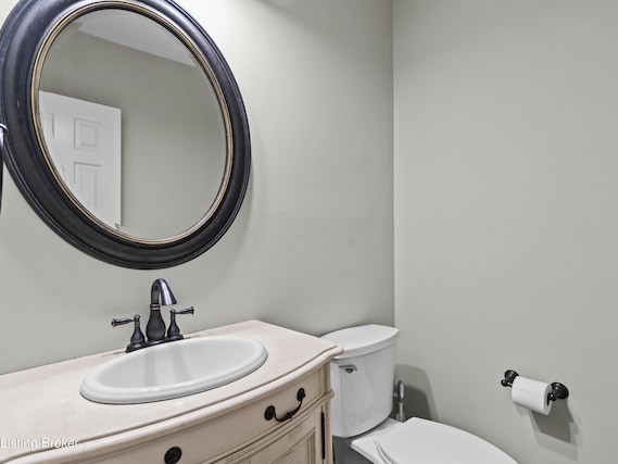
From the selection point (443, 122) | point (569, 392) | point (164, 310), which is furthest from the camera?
point (443, 122)

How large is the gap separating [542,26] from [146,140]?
5.22 feet

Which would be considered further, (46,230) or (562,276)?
(562,276)

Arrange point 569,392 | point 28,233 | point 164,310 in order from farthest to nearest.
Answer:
point 569,392
point 164,310
point 28,233

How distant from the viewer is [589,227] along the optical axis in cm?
141

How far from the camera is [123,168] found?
1.13 m

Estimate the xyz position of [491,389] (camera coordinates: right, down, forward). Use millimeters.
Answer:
(809, 699, 1674)

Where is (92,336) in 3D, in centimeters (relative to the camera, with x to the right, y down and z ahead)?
(-61, 29, 104)

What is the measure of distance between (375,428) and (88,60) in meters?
1.71

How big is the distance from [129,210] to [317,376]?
2.43 feet

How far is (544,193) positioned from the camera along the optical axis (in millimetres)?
1519

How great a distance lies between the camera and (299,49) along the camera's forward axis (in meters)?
1.58

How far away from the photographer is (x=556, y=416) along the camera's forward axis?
1491 mm

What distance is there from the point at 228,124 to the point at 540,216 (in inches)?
50.4

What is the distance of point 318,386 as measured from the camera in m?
1.06

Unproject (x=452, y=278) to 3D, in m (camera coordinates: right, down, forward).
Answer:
(0.69, 0.23, 1.81)

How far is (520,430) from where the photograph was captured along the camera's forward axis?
5.18ft

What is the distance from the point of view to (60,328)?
39.0 inches

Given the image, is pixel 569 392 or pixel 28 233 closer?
pixel 28 233

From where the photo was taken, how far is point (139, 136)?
3.78 feet

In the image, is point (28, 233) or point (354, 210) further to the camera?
point (354, 210)

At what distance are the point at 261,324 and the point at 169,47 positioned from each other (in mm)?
975

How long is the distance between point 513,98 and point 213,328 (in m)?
1.53
